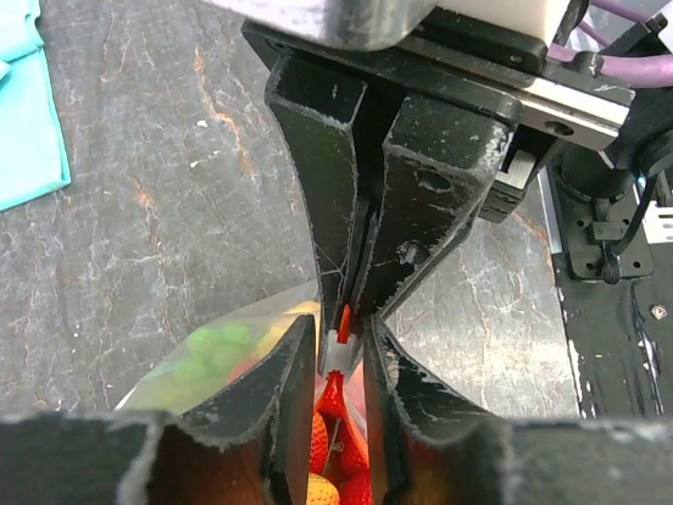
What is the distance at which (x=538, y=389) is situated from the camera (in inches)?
14.54

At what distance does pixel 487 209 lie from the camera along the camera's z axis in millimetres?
162

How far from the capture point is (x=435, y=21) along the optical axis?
0.091m

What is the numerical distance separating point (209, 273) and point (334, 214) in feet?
1.016

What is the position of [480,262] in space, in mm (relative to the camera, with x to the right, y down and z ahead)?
(125, 9, 411)

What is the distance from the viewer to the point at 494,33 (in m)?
0.090

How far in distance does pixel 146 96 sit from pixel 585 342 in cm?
47.6

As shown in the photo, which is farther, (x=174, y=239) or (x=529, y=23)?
(x=174, y=239)

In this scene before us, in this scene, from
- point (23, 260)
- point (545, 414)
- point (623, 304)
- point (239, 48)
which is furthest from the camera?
point (239, 48)

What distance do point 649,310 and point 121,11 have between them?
615mm

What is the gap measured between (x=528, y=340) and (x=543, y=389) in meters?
0.040

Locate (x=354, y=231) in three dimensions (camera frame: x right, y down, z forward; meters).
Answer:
(0.005, -0.006, 0.132)

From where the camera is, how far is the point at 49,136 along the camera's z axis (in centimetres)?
47.4

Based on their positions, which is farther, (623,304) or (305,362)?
(623,304)

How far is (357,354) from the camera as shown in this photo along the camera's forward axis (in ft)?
0.556

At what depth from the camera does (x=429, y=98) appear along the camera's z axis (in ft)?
0.303

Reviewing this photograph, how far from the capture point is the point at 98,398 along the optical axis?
0.381m

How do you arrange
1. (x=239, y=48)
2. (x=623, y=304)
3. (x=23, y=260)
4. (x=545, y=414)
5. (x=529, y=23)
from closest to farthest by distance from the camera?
(x=529, y=23) → (x=545, y=414) → (x=623, y=304) → (x=23, y=260) → (x=239, y=48)

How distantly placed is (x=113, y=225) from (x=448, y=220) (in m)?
0.404

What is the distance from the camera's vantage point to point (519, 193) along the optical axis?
138mm

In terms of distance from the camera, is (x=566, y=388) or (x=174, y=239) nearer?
(x=566, y=388)

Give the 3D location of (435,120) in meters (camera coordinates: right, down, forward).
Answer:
(0.019, -0.025, 0.092)
